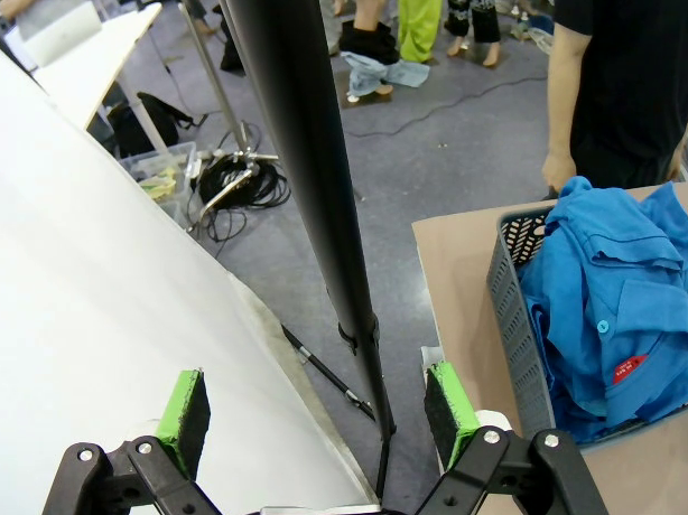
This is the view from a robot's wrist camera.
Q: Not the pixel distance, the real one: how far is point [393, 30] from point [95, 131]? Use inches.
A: roughly 76.4 inches
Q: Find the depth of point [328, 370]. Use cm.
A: roughly 140.5 centimeters
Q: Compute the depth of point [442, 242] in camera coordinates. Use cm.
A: roughly 62.1 centimeters
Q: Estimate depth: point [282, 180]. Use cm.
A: roughly 189.9 centimeters
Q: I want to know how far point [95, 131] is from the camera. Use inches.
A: roughly 73.3 inches
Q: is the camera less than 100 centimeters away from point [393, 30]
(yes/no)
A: no
